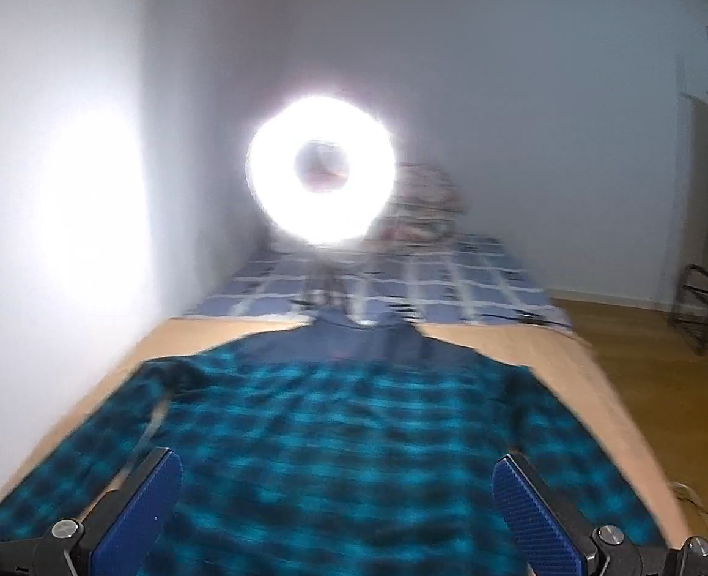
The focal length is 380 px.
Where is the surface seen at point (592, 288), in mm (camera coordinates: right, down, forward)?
(1373, -44, 1858)

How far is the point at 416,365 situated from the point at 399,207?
847 millimetres

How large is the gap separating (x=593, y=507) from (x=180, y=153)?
1.245m

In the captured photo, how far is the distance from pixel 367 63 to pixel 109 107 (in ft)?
3.899

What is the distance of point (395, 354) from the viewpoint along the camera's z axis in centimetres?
59.4

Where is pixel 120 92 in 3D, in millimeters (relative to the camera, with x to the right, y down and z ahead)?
(-546, -497, 690)

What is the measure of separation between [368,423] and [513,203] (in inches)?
62.87

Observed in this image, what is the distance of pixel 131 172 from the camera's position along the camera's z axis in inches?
30.84

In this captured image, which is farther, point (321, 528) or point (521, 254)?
point (521, 254)

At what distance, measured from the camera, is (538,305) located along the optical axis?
0.845 m

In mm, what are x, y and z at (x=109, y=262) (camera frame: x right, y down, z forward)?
(-547, -75, 719)

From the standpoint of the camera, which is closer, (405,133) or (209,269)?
(209,269)

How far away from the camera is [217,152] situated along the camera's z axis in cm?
127.2

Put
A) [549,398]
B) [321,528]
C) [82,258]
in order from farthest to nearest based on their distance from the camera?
[82,258] > [549,398] > [321,528]

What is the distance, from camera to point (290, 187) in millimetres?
746

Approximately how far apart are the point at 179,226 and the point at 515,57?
1.658 meters

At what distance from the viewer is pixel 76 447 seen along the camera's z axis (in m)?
0.370

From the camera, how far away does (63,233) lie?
0.568 meters

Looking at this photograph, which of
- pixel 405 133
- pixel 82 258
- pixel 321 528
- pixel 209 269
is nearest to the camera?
pixel 321 528

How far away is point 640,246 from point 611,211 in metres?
0.340

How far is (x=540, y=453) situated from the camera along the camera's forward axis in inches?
14.64

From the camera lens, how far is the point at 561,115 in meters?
1.537

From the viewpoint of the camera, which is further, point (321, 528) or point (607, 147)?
point (607, 147)
